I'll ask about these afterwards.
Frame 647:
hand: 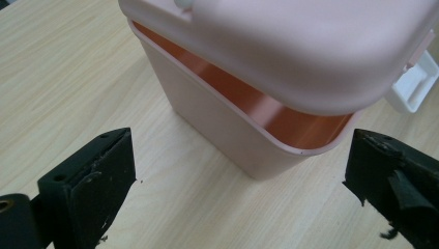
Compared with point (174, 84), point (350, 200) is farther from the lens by 4.6 cm.
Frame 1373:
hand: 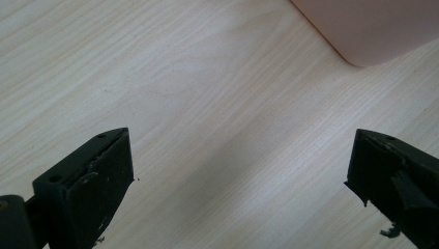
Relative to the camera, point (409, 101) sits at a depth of 17.4 cm.
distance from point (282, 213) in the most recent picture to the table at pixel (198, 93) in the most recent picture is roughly 10.6 cm
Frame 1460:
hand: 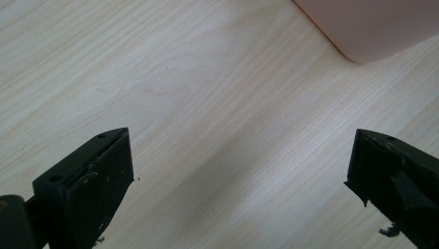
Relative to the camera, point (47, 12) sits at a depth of 16.4 cm.
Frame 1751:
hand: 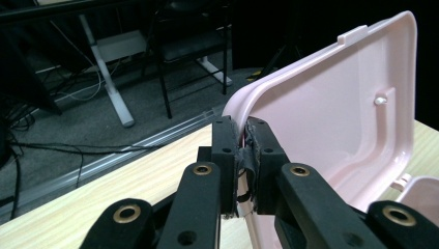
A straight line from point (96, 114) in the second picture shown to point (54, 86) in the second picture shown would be 3.8 cm long.
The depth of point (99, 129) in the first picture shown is 25.2 cm.
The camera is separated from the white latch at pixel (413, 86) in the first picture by 14.9 cm.
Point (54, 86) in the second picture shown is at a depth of 16.4 cm.
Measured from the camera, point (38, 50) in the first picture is 29.6 cm away.
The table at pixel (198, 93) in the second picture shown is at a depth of 16.8 cm.
